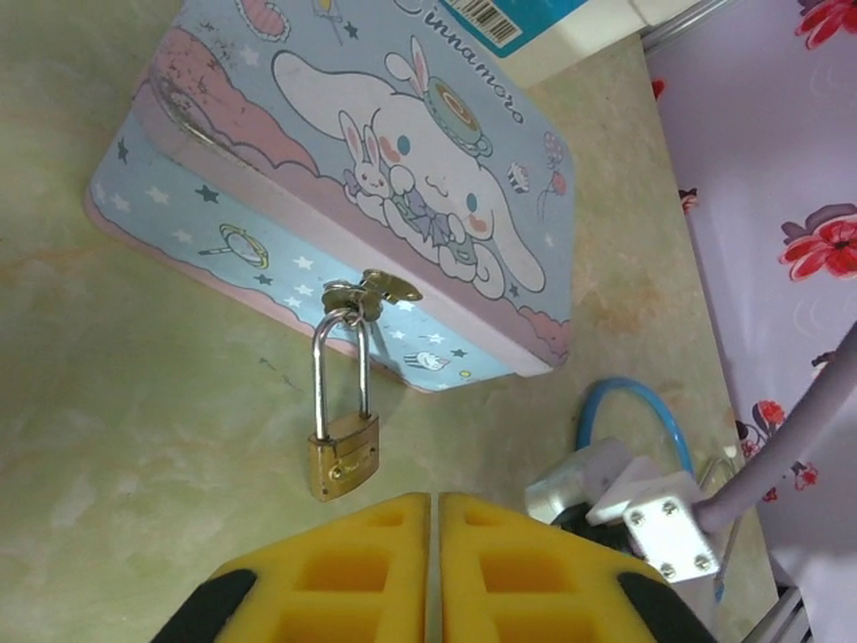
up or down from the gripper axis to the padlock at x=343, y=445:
Down
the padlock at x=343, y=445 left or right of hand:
Left
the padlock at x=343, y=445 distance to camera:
0.193 metres
